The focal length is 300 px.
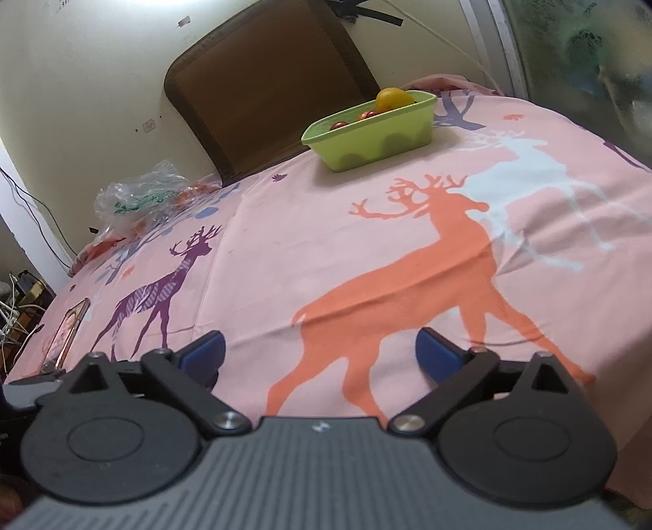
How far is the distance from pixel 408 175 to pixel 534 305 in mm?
181

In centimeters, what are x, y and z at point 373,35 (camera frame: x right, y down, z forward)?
(10.6, -44.9, 47.5)

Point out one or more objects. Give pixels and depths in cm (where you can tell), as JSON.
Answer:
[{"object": "crumpled clear plastic bag", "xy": [139, 192]}, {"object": "yellow fruit", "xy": [393, 99], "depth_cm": 36.9}, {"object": "phone", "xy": [69, 328], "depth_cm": 33.9}, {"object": "green tray", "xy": [379, 143], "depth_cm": 32.0}]

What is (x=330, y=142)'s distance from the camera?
1.048ft

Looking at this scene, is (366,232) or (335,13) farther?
(335,13)

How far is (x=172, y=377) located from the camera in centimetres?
7.2

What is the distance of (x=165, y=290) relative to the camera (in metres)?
0.304

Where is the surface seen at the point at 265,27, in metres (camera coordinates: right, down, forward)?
(-0.104, -0.451, 0.452)

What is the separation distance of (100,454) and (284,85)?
619 mm

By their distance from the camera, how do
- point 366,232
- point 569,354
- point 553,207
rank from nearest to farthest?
point 569,354 < point 553,207 < point 366,232

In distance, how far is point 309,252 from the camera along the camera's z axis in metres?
0.246

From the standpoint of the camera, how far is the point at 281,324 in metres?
0.196

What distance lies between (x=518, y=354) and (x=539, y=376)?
0.057 metres

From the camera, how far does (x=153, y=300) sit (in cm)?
29.9

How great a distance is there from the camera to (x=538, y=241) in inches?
6.03

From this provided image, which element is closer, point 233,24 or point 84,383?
point 84,383

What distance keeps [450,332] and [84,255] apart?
917 mm

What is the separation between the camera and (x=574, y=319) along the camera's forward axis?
0.369 feet
